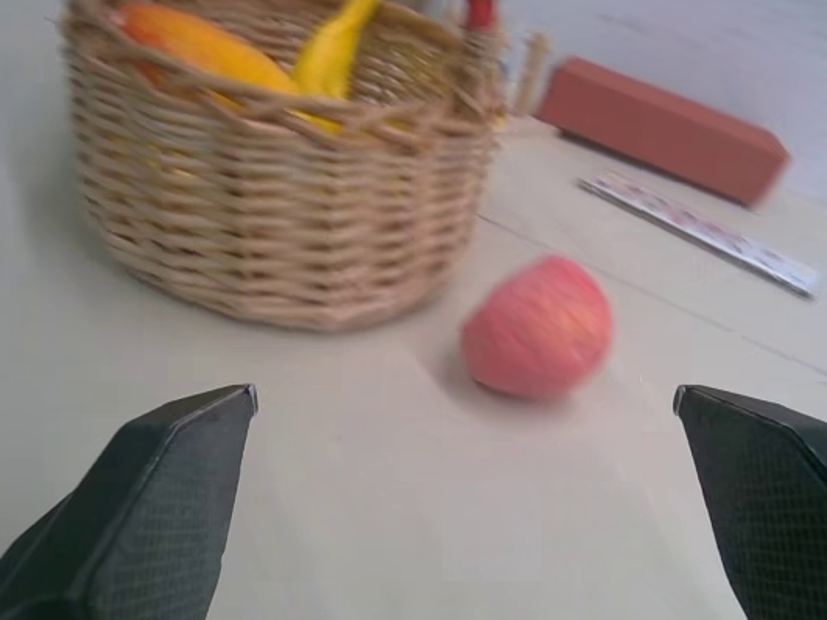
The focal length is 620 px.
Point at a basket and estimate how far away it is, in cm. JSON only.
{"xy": [257, 212], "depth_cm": 23.5}
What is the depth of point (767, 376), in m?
0.349
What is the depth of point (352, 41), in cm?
36.3
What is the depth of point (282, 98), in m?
0.209
